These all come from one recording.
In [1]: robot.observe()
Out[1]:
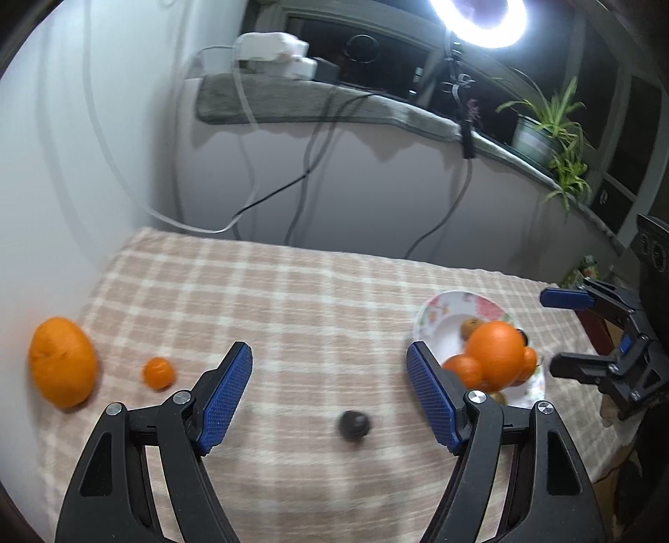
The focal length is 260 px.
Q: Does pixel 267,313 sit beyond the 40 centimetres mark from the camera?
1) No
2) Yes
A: 1
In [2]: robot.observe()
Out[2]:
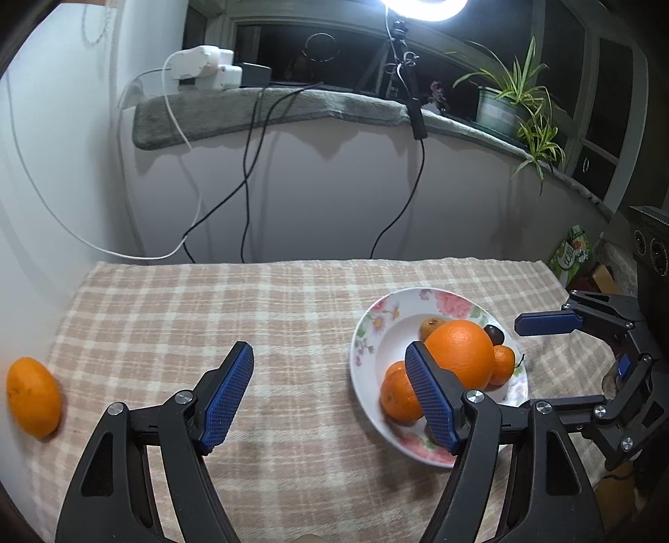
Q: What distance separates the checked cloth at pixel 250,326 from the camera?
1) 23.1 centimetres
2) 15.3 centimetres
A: 1
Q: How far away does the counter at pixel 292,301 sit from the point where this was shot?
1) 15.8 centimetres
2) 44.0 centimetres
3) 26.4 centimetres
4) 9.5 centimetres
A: 3
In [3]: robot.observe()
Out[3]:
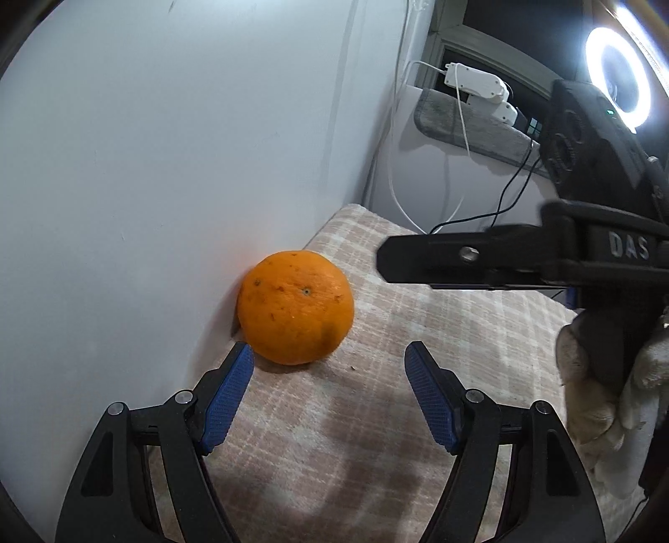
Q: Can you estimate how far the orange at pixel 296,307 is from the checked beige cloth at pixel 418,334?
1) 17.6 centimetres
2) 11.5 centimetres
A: 2
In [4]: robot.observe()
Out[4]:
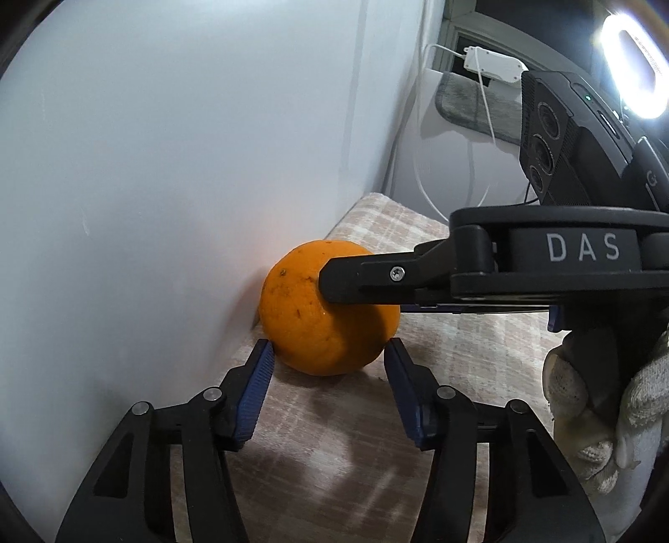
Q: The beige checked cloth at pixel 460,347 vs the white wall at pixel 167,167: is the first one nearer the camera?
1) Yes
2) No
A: 2
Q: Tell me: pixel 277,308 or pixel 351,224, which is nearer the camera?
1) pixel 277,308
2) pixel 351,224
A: 1
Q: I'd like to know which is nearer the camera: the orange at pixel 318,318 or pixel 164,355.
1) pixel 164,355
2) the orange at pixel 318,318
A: 1
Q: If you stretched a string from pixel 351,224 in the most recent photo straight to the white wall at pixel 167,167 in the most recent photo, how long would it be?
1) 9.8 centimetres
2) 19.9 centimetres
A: 2
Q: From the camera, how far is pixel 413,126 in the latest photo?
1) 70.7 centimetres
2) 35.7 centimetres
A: 2
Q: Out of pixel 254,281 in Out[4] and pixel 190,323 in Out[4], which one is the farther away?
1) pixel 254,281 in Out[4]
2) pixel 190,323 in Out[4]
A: 1
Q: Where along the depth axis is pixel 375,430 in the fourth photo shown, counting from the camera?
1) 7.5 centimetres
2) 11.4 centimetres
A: 2
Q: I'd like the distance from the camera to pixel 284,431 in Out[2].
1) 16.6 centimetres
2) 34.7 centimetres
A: 1
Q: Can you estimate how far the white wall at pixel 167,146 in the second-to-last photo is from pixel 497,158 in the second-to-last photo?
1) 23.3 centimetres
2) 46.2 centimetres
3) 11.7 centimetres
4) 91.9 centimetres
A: 2
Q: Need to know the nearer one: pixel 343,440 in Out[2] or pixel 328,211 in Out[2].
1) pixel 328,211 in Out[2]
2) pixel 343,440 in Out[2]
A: 2
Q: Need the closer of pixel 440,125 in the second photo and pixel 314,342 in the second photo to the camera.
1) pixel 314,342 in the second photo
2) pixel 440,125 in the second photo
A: 1
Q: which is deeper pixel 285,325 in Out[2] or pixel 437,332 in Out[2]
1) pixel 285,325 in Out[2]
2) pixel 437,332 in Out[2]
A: 1
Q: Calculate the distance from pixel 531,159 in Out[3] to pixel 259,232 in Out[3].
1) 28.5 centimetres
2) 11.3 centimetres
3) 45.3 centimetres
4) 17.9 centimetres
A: 3
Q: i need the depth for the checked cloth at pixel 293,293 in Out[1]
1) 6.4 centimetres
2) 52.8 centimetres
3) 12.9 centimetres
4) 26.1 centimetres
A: 4
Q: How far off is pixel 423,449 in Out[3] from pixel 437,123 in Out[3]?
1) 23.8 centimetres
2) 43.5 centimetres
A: 2
